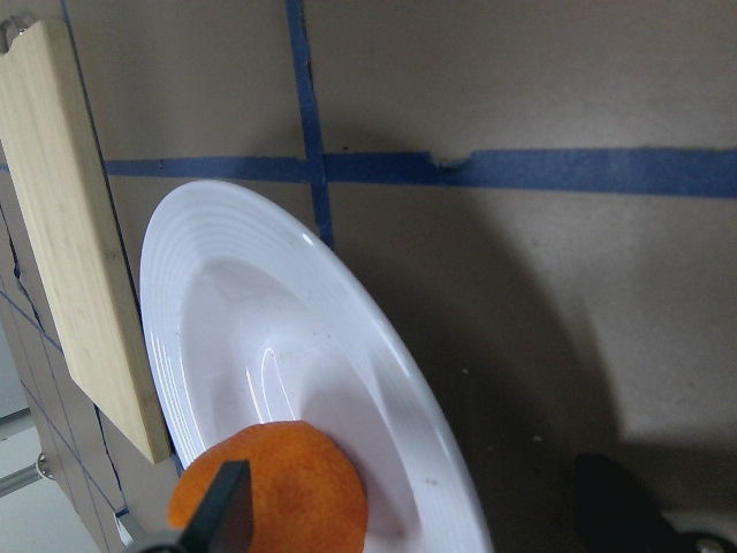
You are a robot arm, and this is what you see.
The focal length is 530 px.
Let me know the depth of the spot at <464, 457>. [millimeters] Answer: 175
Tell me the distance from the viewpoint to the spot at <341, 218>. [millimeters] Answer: 186
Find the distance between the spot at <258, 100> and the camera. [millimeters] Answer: 203
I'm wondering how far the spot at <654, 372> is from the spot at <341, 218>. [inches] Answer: 4.3
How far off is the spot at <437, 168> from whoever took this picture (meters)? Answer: 0.150
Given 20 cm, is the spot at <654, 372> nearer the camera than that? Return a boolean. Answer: true
